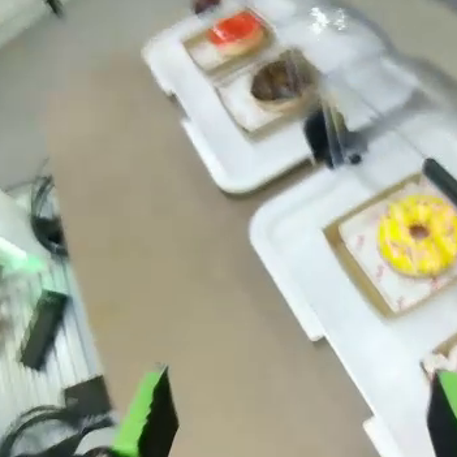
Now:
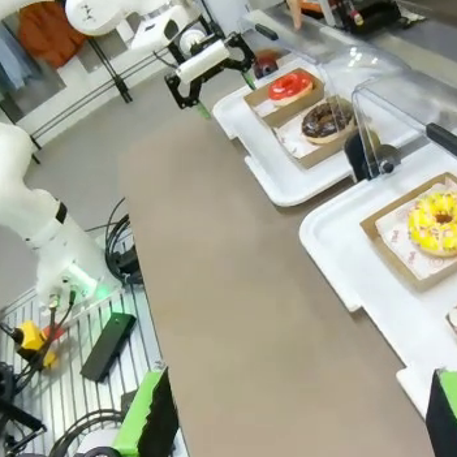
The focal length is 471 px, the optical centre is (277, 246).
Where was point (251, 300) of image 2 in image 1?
[196, 309]
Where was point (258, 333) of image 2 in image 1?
[206, 353]
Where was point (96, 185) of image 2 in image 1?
[25, 109]
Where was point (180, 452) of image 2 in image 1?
hidden
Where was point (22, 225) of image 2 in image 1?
out of view
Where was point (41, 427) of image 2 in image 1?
out of view
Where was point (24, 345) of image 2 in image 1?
out of view
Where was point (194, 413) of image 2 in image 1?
hidden
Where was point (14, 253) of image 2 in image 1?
out of view
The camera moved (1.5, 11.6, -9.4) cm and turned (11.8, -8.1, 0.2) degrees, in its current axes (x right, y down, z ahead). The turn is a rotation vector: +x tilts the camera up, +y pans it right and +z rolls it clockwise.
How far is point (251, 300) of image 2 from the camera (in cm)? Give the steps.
Same point in image 1: (196, 309)
Lens distortion: small
Without the rotation = (196, 309) rotated by (-11.8, 8.1, -0.2) degrees = (262, 411)
Parallax in y = 411 - 300 = 111 px
Pixels from centre = 411 - 246 = 165 px
Depth = (focal length × move down - pixels from centre × move ahead) / parallax = (471 × 11.6 - 165 × (-9.4)) / 111 = (5463.6 - (-1551)) / 111 = 7014.6 / 111 = 63.2 cm
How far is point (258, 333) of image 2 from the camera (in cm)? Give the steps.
Same point in image 1: (206, 353)
Lens distortion: small
Without the rotation = (206, 353) rotated by (-11.8, 8.1, -0.2) degrees = (271, 460)
Parallax in y = 460 - 333 = 127 px
Pixels from centre = 460 - 246 = 214 px
Depth = (focal length × move down - pixels from centre × move ahead) / parallax = (471 × 11.6 - 214 × (-9.4)) / 127 = (5463.6 - (-2011.6)) / 127 = 7475.2 / 127 = 58.9 cm
